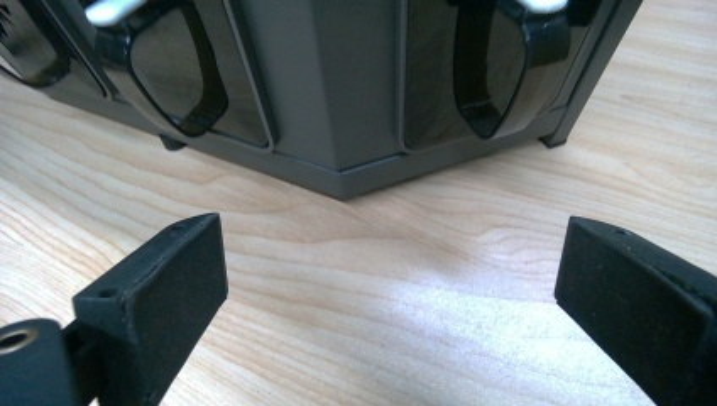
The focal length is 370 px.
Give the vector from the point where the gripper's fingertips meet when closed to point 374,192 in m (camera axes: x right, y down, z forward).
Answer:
(0.000, -0.013, 0.088)

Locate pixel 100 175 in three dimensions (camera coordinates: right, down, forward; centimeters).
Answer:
(-15.5, -1.7, 21.9)

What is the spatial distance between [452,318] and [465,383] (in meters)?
0.03

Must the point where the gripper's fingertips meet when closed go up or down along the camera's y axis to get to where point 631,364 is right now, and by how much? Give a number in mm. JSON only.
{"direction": "down", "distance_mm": 25}

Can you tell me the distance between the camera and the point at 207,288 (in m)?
0.08

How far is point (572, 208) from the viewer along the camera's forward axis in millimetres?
187

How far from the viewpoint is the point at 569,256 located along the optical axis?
88 mm

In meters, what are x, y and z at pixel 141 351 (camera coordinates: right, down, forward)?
(-0.036, 0.025, 0.061)

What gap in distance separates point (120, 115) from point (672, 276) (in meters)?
0.27

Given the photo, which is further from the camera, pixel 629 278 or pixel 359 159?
pixel 359 159

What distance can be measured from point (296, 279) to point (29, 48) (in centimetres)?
18.0

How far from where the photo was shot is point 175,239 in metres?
0.07

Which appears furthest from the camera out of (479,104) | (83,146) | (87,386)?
(83,146)

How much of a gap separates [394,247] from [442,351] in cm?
5.2

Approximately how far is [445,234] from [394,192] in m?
0.04

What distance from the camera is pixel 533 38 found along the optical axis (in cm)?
11.8

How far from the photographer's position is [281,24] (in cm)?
11.9

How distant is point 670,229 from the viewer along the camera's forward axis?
6.96 inches

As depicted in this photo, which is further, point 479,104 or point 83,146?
point 83,146

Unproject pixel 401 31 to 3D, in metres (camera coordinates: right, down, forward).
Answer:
(0.014, -0.056, 0.120)

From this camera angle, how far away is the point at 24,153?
23.5cm

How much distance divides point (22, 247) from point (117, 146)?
76 millimetres

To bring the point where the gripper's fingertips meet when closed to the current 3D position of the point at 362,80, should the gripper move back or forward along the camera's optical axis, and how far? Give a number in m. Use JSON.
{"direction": "forward", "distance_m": 0.021}

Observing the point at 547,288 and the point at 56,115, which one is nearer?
the point at 547,288

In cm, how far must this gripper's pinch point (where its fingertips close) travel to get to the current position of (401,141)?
5.9

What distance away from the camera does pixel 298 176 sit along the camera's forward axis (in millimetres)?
187

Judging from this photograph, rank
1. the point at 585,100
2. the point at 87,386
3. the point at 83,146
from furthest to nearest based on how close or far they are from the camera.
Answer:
the point at 83,146, the point at 585,100, the point at 87,386
